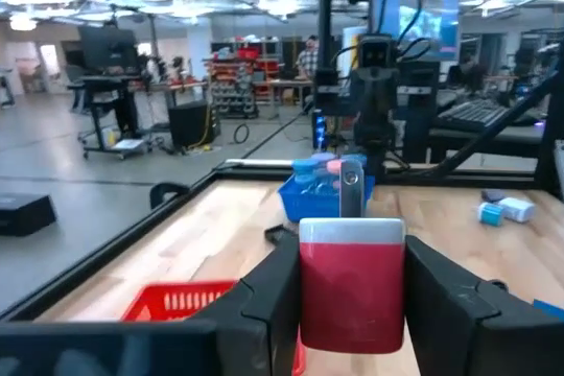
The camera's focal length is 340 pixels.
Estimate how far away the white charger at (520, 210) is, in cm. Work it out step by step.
Actual size ≈ 5.2 cm
Edge pixels: (501, 206), (533, 214)
Size in the image = √((533 − 501)² + (214 − 206)²) = 33 px
Depth = focal length × actual size / size in the image = 340 × 5.2 / 33 = 53.6 cm
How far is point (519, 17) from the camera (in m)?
3.985
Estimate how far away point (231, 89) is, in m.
4.917
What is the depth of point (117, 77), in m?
3.787
